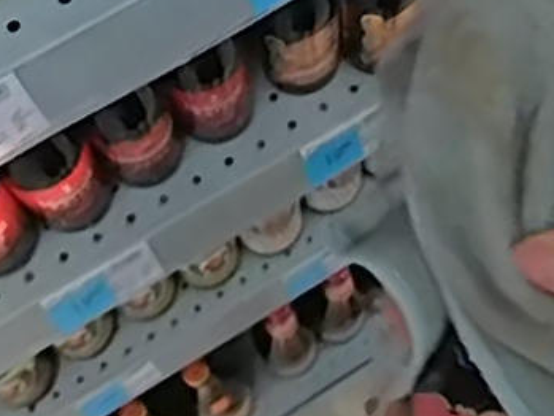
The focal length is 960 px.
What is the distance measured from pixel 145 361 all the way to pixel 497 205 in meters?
0.72

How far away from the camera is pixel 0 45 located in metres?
0.42

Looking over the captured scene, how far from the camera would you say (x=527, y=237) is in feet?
0.89

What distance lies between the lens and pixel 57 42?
16.50 inches

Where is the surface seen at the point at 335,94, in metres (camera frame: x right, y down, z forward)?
(0.041, -0.079, 0.667)

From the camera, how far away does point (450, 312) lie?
0.29m

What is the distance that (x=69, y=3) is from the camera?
0.42m

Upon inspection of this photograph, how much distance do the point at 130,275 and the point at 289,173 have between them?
0.426 feet

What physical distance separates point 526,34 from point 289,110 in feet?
1.35

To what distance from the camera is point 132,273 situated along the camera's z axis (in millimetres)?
667

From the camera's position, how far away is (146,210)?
659 mm

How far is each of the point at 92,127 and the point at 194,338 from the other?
0.41 m

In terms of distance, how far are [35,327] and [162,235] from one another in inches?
4.08

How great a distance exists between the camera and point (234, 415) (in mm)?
1134

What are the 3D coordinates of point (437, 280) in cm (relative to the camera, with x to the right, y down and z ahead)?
(4.7, 2.1, 28.5)

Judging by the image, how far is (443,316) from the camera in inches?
11.32

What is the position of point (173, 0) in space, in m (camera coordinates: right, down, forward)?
(-0.047, -0.094, 0.432)
